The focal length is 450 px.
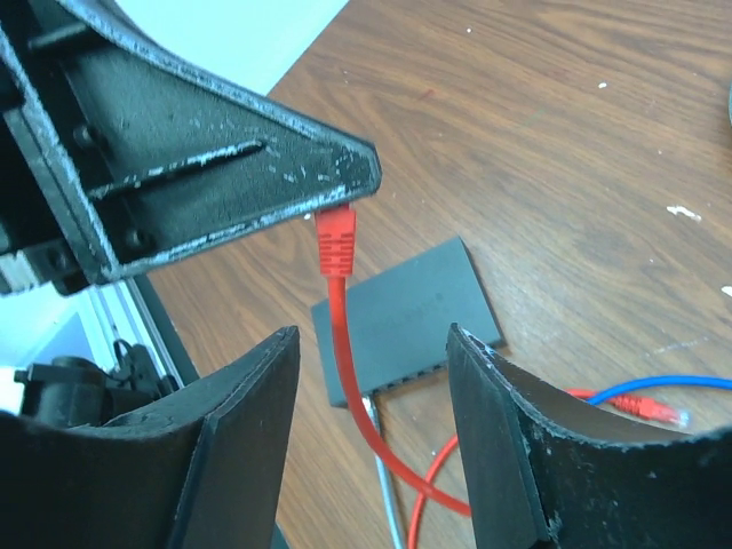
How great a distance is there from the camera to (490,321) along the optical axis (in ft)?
1.162

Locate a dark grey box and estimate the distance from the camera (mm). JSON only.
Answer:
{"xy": [412, 315], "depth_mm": 387}

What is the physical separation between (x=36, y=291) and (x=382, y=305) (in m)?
0.559

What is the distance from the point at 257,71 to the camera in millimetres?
637

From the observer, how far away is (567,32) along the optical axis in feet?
1.452

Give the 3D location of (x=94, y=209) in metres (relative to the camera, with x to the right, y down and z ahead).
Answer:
(-0.072, -0.018, 0.115)

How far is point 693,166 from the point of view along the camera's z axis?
34.8 centimetres

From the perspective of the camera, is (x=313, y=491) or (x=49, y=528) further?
(x=313, y=491)

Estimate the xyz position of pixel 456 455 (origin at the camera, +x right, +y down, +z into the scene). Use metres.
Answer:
(0.065, 0.138, 0.356)

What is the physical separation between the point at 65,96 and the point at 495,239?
1.130ft

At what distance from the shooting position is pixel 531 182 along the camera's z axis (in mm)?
406

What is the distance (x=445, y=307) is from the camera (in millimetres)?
376

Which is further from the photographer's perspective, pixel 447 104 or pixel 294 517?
pixel 447 104

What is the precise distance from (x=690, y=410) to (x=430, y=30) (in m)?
0.473

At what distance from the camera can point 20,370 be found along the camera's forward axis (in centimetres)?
38.6

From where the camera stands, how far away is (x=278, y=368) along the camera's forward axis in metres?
0.117

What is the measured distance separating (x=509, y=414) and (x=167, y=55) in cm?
11.7

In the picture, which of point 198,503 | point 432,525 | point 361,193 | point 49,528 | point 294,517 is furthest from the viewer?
point 294,517
